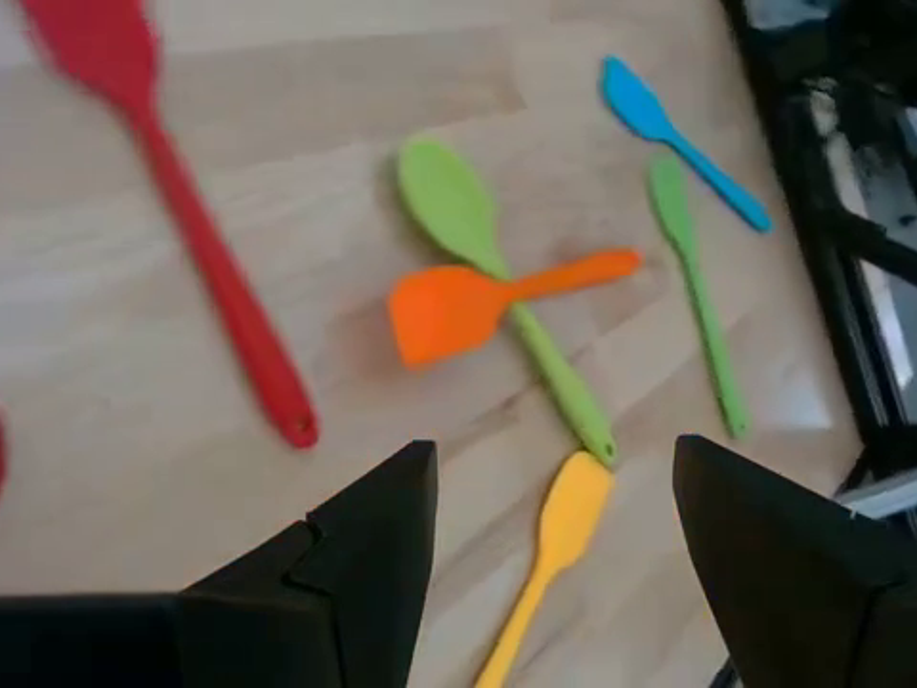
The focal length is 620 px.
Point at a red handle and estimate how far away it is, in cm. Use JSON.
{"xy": [270, 371], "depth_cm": 23.4}
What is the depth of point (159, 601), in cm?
3.6
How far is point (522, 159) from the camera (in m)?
0.346
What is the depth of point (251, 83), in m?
0.252
